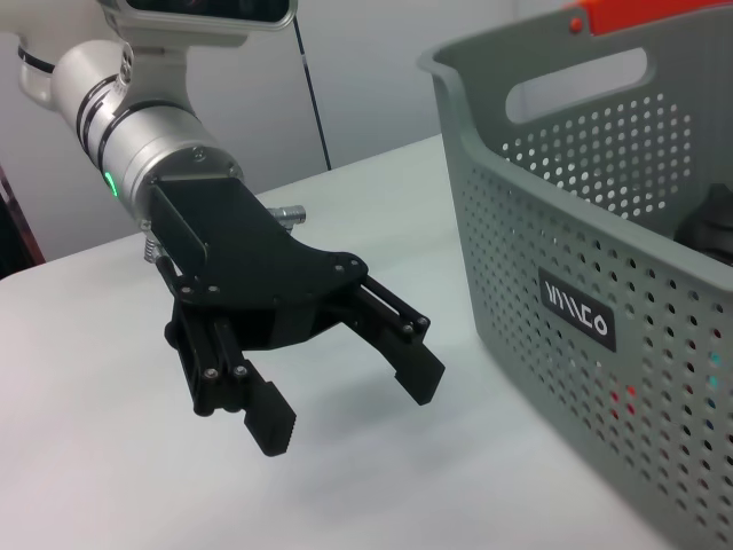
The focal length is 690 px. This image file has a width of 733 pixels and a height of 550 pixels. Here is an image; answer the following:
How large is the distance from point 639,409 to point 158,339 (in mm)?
414

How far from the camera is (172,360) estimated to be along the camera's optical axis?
0.554m

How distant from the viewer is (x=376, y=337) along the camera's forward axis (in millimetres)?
341

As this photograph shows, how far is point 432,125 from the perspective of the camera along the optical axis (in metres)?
0.966

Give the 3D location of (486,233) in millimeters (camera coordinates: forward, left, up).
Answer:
(396, -64, 26)

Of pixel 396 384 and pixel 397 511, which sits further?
pixel 396 384

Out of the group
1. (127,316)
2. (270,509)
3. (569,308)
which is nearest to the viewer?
(569,308)

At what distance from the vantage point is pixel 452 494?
1.227ft

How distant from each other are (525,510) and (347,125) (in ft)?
2.213

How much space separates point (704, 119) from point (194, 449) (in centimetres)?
42.3

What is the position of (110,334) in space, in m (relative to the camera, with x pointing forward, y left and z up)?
(0.615, 0.231, -0.048)

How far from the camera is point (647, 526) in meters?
0.332

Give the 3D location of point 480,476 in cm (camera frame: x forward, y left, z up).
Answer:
(38.2, -5.9, -10.8)

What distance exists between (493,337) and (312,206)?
0.375 metres

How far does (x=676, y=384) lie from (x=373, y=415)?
21.5cm

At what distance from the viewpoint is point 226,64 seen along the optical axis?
864 mm

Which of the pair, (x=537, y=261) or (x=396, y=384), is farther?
(x=396, y=384)

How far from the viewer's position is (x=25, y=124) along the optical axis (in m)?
0.846

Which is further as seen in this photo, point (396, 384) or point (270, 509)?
point (396, 384)

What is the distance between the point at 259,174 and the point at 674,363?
0.745m

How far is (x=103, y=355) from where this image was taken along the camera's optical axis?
585mm

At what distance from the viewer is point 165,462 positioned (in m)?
0.448

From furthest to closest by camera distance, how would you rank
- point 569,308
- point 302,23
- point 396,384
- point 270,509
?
1. point 302,23
2. point 396,384
3. point 270,509
4. point 569,308
